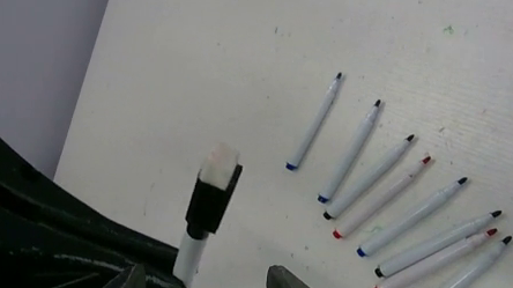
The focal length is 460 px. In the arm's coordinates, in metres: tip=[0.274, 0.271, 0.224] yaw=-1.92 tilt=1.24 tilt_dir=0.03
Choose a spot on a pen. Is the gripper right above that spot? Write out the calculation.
Pen: at (461, 281)
Going straight down, the gripper lands at: (447, 271)
Error right in the picture ≈ 0.009 m
Error up in the picture ≈ -0.006 m
Picture right, in the arm's axes = (cos(yaw), sin(yaw)) = (cos(-1.92), sin(-1.92)) = (-0.342, -0.940)
Picture up, in the arm's axes = (-sin(yaw), cos(yaw)) = (0.940, -0.342)
Move = error right * picture right + error up * picture up = 0.009 * (-0.342, -0.940) + (-0.006) * (0.940, -0.342) = (-0.009, -0.006) m
New position = tip + move = (0.274, 0.271) + (-0.009, -0.006) = (0.265, 0.265) m
Length of the move = sqrt((-0.009)^2 + (-0.006)^2) = 0.011 m
Lined up (within 0.02 m)? 0.011 < 0.02, so yes
